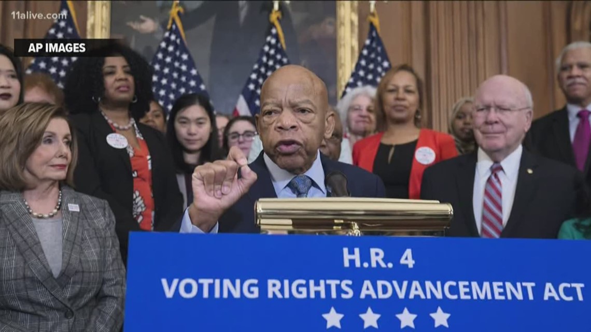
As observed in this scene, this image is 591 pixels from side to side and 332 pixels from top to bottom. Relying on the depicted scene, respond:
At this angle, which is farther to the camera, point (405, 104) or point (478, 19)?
point (478, 19)

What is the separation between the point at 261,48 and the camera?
24.2ft

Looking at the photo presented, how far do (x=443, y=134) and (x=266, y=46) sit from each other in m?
2.98

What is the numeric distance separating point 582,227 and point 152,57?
189 inches

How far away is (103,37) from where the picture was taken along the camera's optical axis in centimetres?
709

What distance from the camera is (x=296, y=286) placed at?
1417 mm

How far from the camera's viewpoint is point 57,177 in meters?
3.22

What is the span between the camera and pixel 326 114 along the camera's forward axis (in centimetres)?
273

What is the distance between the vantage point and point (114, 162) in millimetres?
3943

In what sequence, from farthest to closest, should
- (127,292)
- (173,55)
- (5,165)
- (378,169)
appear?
(173,55) → (378,169) → (5,165) → (127,292)

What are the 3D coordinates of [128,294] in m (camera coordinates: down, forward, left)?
(0.24, 1.37, 0.32)

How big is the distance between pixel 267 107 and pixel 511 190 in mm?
1704

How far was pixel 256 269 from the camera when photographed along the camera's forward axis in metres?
1.42

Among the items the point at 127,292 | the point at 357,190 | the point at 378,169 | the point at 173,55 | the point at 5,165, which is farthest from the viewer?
the point at 173,55

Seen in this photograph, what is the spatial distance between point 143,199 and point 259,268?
271 cm

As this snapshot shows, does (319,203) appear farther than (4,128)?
No

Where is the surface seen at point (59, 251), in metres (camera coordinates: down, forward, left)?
(0.37, 3.12, 1.01)

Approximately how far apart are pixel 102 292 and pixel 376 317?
2.07m

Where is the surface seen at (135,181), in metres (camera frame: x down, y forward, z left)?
(0.08, 4.02, 0.89)

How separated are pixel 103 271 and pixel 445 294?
213 cm

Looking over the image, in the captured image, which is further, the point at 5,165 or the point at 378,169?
the point at 378,169

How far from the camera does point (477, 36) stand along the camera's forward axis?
7531 millimetres

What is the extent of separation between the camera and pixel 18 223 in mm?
3066
